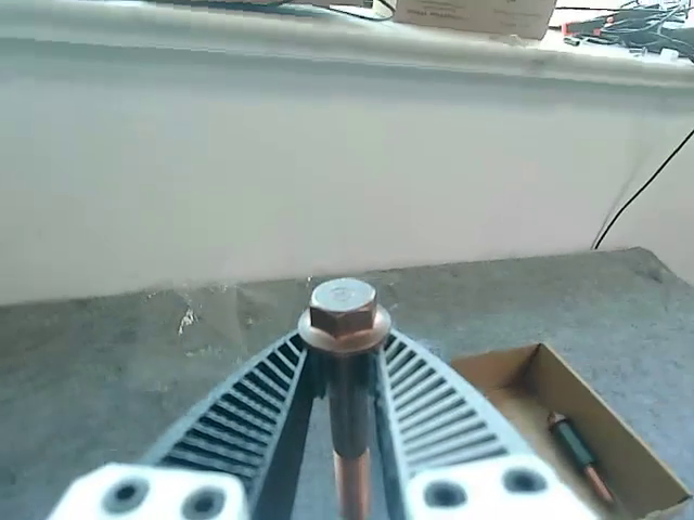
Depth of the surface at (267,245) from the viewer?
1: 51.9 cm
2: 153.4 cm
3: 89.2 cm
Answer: 1
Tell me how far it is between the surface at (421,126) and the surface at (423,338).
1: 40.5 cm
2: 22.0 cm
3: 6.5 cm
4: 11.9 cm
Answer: 2
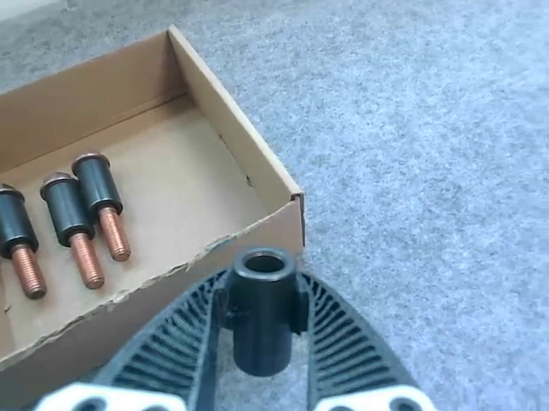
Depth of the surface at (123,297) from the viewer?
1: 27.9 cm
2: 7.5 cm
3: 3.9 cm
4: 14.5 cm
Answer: 4
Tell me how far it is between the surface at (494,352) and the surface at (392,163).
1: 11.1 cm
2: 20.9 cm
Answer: 1
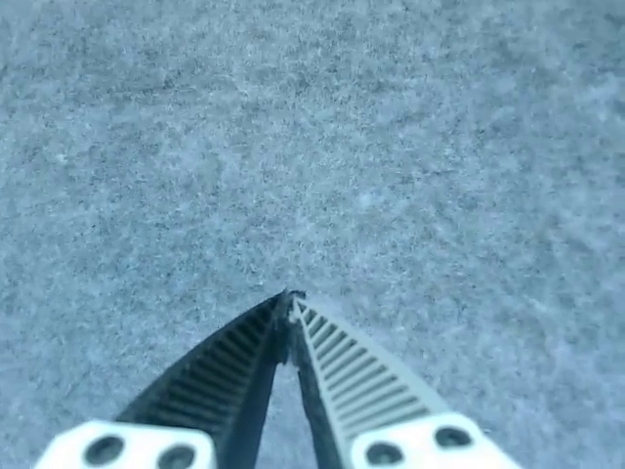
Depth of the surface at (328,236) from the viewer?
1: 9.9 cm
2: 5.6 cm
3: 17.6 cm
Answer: 3
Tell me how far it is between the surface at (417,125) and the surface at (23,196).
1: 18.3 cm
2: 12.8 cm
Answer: 1
